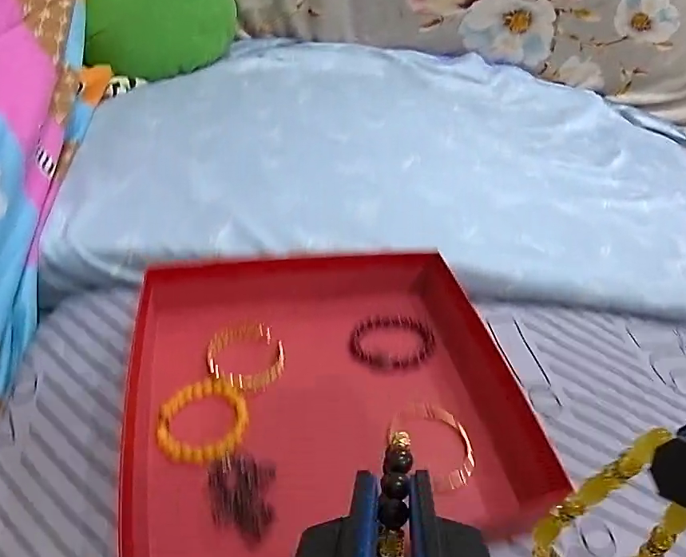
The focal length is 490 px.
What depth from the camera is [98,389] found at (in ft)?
1.052

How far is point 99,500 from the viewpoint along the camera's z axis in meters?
0.251

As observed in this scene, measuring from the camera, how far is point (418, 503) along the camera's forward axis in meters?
0.096

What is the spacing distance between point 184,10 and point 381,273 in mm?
750

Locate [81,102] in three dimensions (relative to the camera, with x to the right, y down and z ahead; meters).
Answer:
(-0.386, -0.271, 0.620)

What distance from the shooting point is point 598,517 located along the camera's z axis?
262mm

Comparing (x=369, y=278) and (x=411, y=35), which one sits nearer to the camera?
(x=369, y=278)

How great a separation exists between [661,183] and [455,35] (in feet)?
1.885

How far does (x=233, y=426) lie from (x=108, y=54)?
0.755m

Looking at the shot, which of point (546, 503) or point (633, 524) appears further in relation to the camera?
point (633, 524)

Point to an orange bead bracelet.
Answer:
[202, 425]

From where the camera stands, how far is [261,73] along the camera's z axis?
851 millimetres

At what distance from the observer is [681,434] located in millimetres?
110

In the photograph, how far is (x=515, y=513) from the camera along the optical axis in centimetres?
21.6

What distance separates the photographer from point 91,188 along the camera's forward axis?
0.471 m

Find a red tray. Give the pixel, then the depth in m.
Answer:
[325, 424], 0.314 m

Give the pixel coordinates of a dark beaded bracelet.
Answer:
[396, 477]

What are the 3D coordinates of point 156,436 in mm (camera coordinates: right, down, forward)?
(-122, 97, 289)

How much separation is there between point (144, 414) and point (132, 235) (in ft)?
0.609
